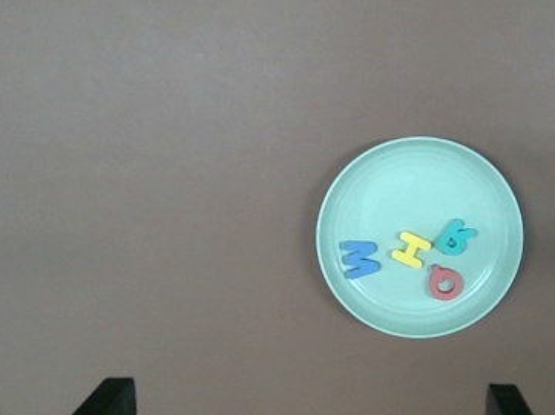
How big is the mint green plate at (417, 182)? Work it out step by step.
Physical size: about 19.9 cm
Edge pixels: (316, 237), (522, 237)
Apparent size = 522 - 316 = 206 px
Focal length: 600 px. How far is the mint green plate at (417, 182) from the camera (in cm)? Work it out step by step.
Distance from the camera = focal length * physical size / apparent size = 600 * 19.9 / 206 = 58.0 cm
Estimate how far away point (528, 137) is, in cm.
58.2
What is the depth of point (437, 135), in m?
0.586
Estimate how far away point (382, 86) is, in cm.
58.1
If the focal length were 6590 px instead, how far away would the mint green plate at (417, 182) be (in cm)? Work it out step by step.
Distance from the camera = focal length * physical size / apparent size = 6590 * 19.9 / 206 = 636.6 cm
